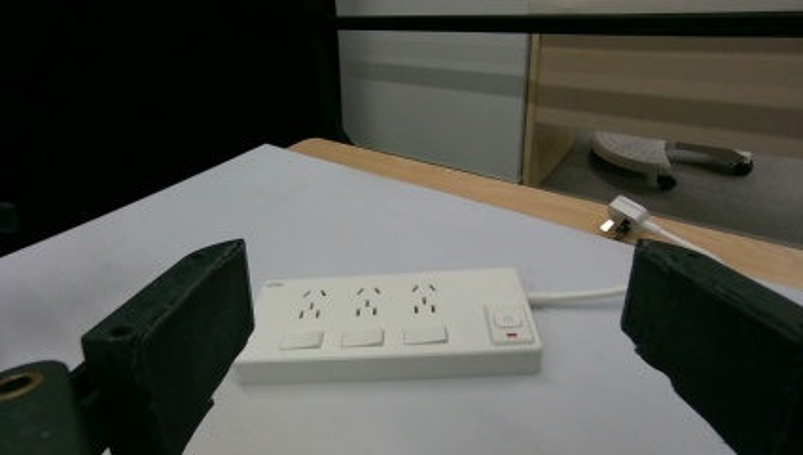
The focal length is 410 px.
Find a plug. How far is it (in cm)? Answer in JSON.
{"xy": [627, 215], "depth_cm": 41.2}
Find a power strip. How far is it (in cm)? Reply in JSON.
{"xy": [438, 325], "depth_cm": 29.3}
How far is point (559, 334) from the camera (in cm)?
30.6
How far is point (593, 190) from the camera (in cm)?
165.3
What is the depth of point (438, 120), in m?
1.705
